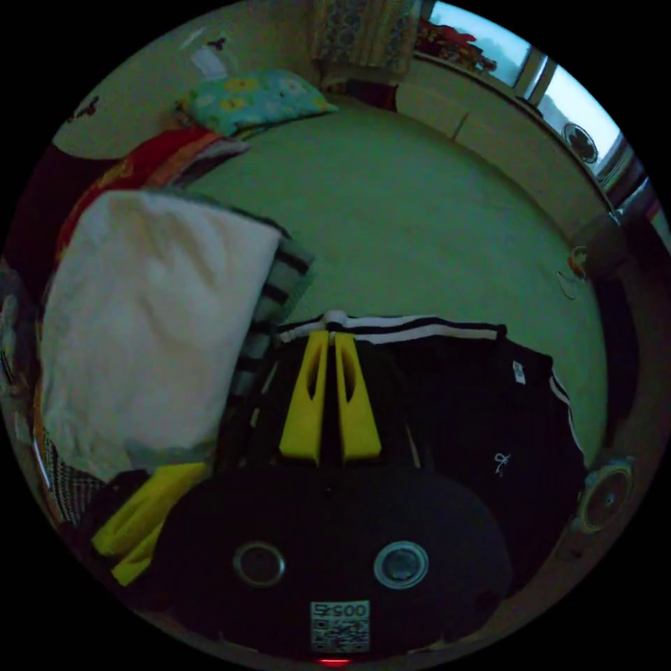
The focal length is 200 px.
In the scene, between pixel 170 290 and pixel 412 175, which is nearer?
pixel 170 290

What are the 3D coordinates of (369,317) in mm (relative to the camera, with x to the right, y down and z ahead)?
(41, -31, 250)

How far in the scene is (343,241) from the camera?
0.313 meters

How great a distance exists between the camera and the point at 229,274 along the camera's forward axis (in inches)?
6.37

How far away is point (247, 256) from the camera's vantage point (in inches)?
6.59

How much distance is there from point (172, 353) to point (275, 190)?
390mm

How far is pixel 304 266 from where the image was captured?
0.700 feet

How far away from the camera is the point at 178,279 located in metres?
0.145

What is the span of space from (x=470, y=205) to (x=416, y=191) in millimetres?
205

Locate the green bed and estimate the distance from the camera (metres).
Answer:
(419,231), 0.345 metres

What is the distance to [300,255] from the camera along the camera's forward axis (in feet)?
0.688

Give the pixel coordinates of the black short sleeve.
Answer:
[462,413]

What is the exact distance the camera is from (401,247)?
12.79 inches

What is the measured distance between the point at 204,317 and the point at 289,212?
0.927ft

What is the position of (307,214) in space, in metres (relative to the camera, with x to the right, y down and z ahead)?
(-0.056, -0.237, 0.325)

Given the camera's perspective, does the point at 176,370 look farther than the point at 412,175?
No

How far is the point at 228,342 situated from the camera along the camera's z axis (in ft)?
0.540

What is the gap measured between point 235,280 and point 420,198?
472 millimetres

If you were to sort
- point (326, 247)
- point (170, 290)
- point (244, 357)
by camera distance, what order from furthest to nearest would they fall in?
point (326, 247), point (244, 357), point (170, 290)
